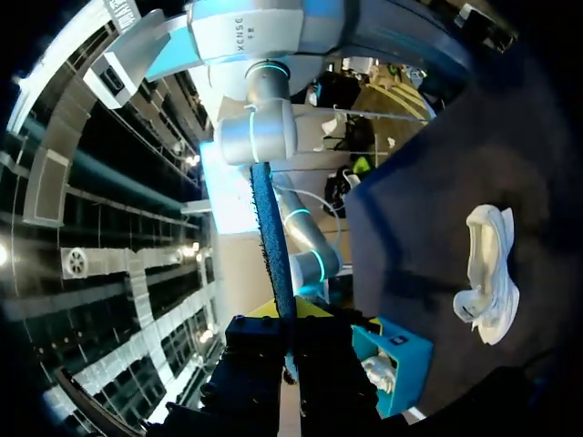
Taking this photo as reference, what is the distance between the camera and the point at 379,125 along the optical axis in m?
1.755

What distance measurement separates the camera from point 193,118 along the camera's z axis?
5.065 metres

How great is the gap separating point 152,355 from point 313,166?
5440mm

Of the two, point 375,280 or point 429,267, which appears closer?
point 429,267

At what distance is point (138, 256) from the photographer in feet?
11.303

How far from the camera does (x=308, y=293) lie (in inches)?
19.73

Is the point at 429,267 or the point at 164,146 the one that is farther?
the point at 164,146

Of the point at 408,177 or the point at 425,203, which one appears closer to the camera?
the point at 425,203

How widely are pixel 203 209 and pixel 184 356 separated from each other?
4.859 meters

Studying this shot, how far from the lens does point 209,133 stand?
6104mm

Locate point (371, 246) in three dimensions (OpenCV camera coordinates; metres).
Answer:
(0.376, 0.108, 0.833)

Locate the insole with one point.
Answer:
(272, 240)

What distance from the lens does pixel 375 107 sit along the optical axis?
175.6cm

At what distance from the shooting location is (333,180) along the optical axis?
186.3 cm

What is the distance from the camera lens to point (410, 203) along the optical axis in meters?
0.532

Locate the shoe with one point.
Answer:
(490,272)

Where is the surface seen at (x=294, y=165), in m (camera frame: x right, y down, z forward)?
(0.057, -0.695, 2.249)

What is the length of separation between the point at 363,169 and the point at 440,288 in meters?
1.920

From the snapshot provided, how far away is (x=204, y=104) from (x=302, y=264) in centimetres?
367.9
